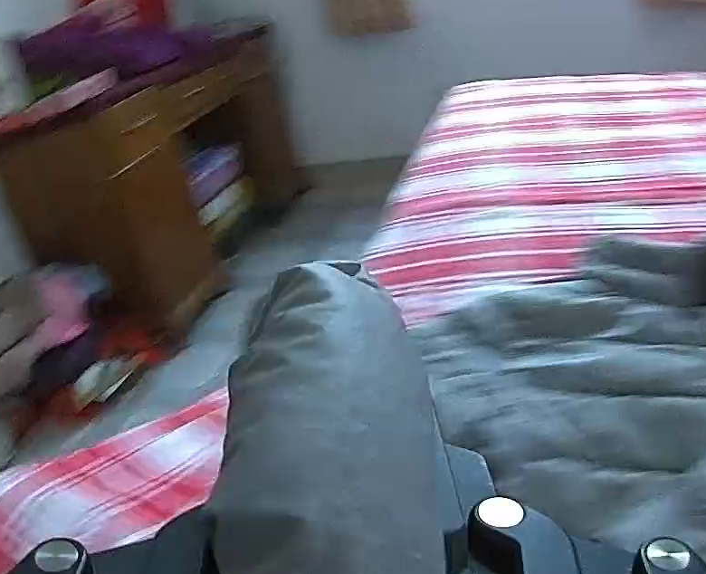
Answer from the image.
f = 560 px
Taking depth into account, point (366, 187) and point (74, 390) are 1.4 m apart.
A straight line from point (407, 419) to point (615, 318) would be 0.4 m long.
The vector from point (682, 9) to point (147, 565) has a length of 2.2 m.
